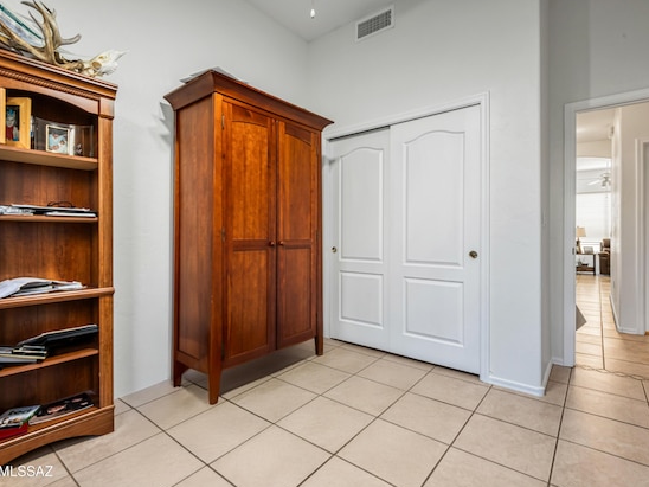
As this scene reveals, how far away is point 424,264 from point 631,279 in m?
2.81

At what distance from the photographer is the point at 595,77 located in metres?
2.68

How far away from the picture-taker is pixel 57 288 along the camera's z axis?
1767 mm

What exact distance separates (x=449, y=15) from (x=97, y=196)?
2.95 metres

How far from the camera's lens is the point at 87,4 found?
2.09m

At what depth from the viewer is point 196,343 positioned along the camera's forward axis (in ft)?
7.60

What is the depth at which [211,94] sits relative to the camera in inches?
85.5

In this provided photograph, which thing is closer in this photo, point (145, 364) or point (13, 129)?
point (13, 129)

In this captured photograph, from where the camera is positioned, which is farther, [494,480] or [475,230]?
[475,230]

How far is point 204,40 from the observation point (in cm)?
273

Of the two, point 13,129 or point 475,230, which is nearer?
point 13,129

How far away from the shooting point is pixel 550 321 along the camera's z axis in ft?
9.39

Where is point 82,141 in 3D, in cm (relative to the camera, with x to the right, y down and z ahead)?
(-140, -59, 192)

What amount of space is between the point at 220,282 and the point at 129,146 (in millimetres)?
1159

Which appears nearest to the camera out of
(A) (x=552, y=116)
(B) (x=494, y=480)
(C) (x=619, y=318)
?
(B) (x=494, y=480)

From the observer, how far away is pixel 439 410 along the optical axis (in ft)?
6.95

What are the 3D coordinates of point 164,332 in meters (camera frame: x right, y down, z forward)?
(-1.22, 0.67, 2.51)

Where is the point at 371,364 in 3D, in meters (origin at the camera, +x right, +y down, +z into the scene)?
(0.42, 1.07, 2.90)

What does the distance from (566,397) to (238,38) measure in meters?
3.94

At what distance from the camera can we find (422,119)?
2853 mm

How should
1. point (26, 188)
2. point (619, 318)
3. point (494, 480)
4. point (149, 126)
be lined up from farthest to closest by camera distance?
1. point (619, 318)
2. point (149, 126)
3. point (26, 188)
4. point (494, 480)

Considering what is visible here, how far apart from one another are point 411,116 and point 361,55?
94cm

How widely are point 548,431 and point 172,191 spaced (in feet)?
9.72
